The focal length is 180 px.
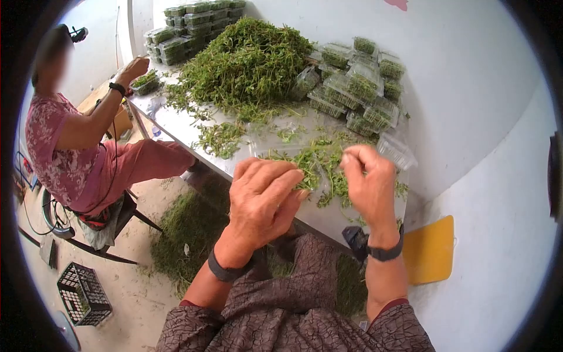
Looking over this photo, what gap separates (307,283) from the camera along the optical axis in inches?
17.26

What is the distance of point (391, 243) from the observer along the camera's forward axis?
0.699 feet

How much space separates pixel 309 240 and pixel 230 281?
316 millimetres

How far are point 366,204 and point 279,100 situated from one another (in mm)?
435

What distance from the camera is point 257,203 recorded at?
0.184 metres

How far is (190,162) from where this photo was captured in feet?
2.840

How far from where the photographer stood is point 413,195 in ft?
3.364

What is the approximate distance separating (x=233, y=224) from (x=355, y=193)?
0.512ft

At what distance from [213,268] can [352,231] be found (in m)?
0.224

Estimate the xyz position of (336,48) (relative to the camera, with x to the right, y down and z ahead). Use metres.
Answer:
(0.165, -0.442, 0.490)

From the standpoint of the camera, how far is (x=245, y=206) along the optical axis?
0.184m

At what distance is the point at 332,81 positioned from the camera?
46.6 cm

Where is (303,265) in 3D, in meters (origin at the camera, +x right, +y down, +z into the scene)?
(0.046, 0.259, 0.481)

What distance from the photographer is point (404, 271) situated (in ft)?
0.712

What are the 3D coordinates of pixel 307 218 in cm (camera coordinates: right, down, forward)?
(3.8, 8.3, 35.2)

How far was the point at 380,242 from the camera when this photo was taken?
0.706 feet

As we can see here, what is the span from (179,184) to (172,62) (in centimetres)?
80.0
